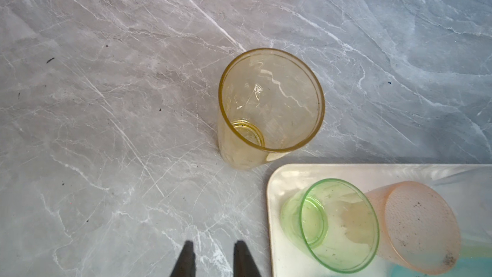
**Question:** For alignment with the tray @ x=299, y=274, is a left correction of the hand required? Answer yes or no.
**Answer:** No

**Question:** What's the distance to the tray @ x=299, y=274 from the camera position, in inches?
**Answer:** 10.4 inches

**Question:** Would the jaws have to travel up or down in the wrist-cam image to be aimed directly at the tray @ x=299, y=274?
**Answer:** Down

